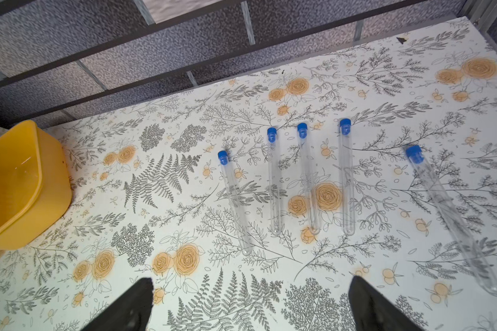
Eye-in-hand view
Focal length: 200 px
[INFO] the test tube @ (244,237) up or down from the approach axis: down
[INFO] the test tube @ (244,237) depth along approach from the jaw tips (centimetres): 14.8
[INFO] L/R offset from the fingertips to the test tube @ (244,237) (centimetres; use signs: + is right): -0.7
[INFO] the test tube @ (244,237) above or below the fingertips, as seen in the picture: above
